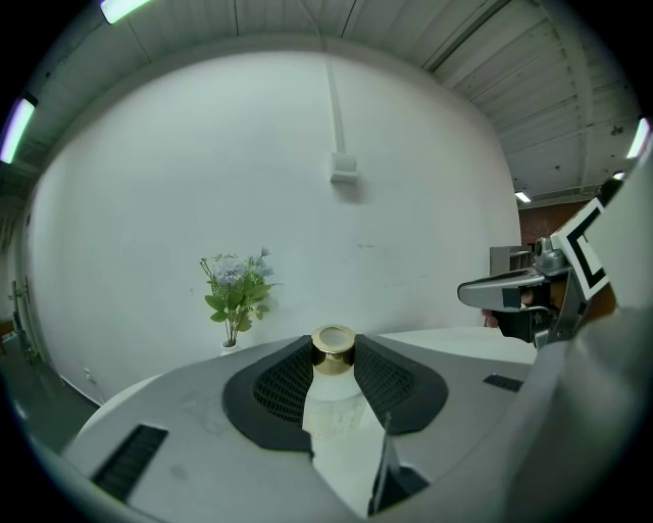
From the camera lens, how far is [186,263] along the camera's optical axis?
36.7 cm

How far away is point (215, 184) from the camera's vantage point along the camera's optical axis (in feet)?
1.247

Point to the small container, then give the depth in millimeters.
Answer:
(333,345), 96 millimeters

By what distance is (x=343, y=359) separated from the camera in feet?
0.307

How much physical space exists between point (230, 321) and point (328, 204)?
0.409m

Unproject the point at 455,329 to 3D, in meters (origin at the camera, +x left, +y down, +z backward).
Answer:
(-0.450, 0.243, -0.430)

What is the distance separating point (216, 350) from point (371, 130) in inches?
38.41

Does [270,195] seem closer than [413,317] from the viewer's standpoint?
Yes

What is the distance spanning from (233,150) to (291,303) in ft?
1.721

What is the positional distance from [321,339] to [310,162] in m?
0.512

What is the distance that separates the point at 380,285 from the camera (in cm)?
51.4

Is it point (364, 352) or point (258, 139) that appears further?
point (258, 139)

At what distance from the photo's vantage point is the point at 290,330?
44.7cm

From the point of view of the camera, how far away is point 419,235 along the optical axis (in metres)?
0.553

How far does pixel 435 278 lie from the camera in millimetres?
578

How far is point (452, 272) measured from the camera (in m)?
0.607

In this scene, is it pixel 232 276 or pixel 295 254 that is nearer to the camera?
pixel 232 276

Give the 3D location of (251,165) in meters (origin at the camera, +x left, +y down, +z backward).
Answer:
(0.239, -0.294, -0.404)
